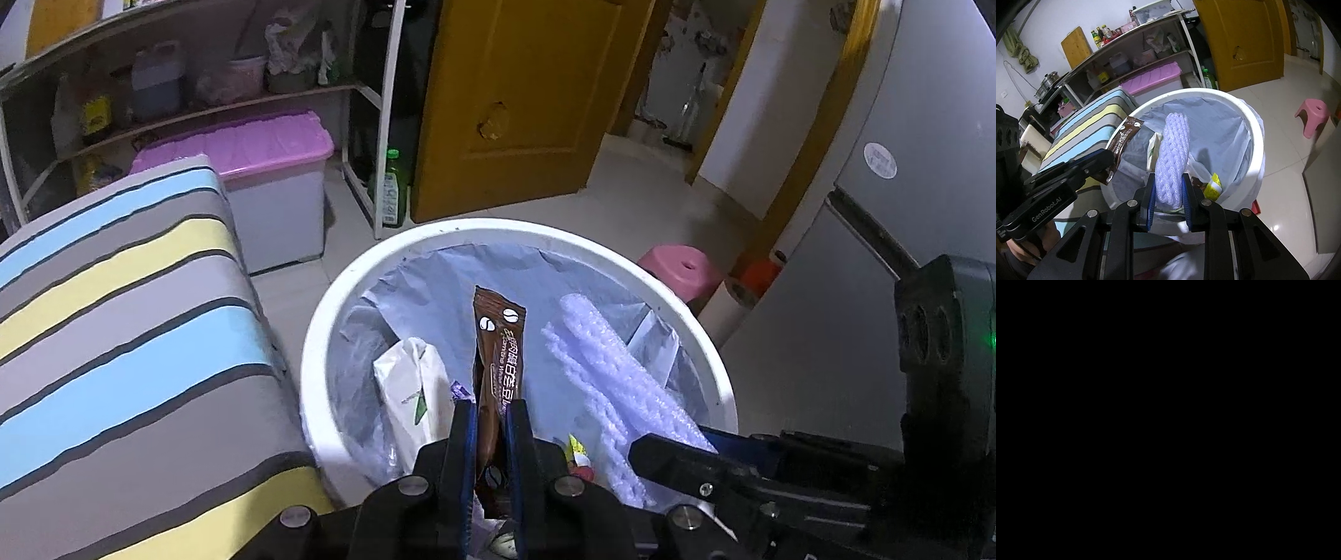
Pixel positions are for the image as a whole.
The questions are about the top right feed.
Point (1153, 203) has a depth from the camera of 9 centimeters.
The photo places the yellow wrapper @ (1214, 185) at a depth of 22 centimeters.
The 3D distance between point (1089, 131) and point (1188, 54) comes to 118 centimeters.
The real-world distance between the yellow wrapper @ (1214, 185) and point (1220, 72) is approximately 94 centimeters.
Point (1216, 47) lies at roughly 70 centimeters from the camera.
Point (1150, 211) appears at a camera distance of 7 centimeters.
Point (1221, 185) and point (1150, 211) are 19 centimeters apart.
Between point (1153, 203) and point (1216, 47), the distance is 101 centimeters.
